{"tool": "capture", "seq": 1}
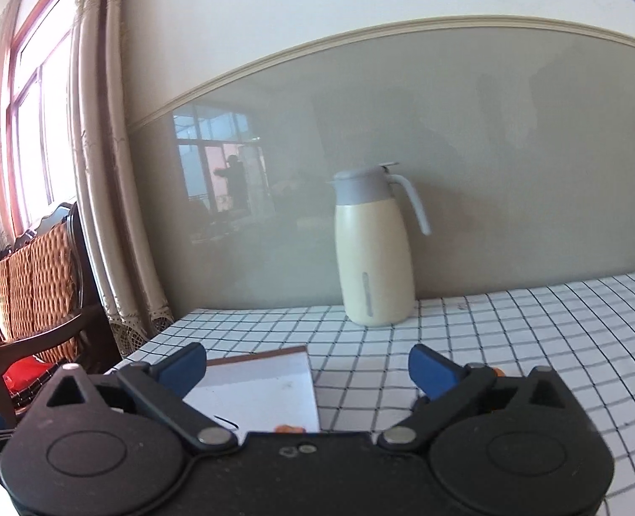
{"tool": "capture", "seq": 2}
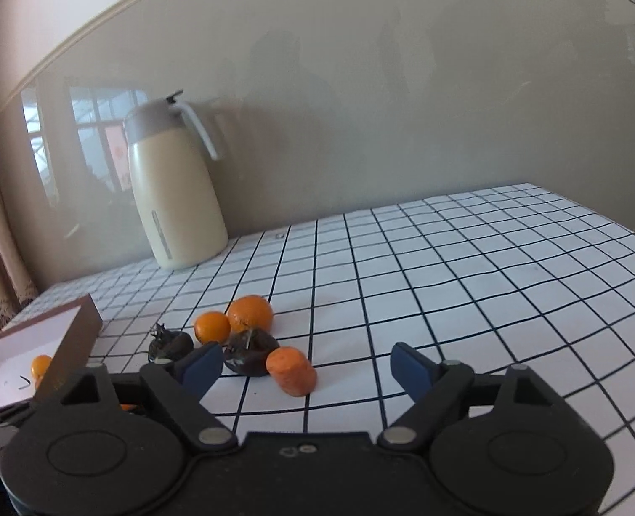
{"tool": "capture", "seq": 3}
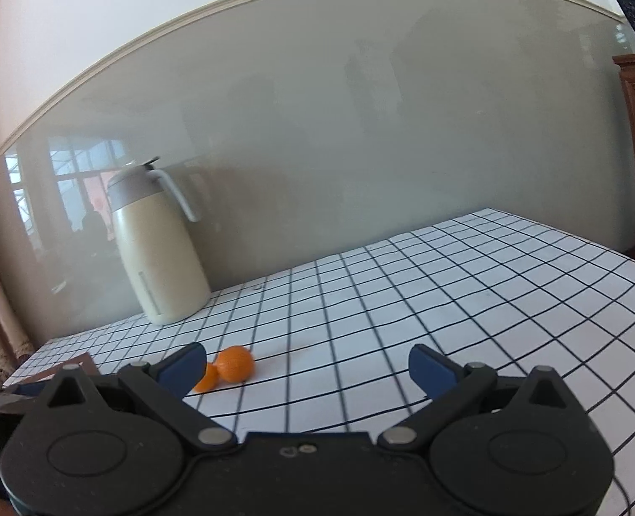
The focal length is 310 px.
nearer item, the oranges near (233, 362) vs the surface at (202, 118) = the oranges near (233, 362)
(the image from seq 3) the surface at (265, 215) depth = 0.57 metres
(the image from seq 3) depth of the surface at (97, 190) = 0.53 metres
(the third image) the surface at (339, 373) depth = 0.27 metres
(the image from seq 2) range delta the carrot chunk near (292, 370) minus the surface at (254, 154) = -0.33 metres
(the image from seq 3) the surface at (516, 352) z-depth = 0.21 metres
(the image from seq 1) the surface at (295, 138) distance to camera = 0.62 metres
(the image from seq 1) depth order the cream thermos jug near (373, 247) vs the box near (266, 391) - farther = the cream thermos jug
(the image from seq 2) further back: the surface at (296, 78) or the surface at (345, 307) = the surface at (296, 78)
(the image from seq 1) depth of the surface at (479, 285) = 0.58 metres
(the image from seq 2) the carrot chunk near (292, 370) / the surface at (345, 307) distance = 0.11 metres
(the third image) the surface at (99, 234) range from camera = 0.56 metres
